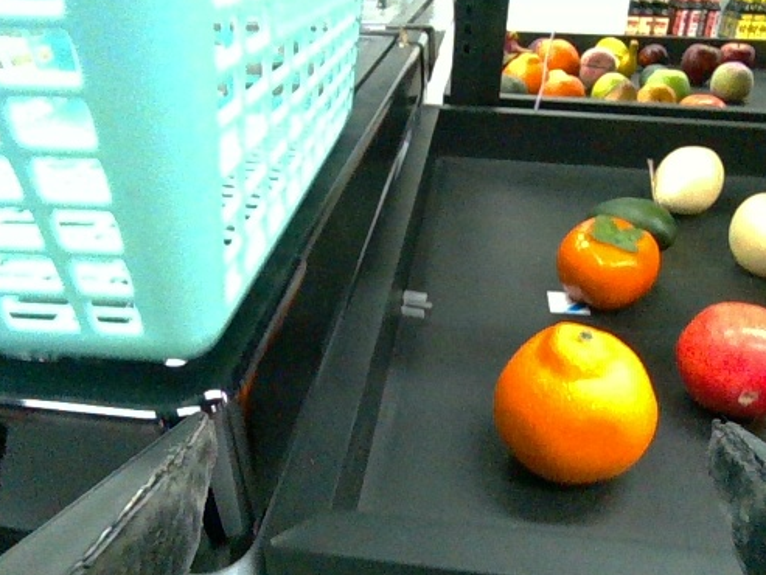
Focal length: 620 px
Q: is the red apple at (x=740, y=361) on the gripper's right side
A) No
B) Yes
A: B
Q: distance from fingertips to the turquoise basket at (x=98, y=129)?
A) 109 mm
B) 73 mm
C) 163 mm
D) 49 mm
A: A
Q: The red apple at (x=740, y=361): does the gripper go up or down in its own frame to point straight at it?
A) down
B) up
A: A
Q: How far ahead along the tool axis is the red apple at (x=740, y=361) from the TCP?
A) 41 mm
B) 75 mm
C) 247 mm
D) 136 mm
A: C
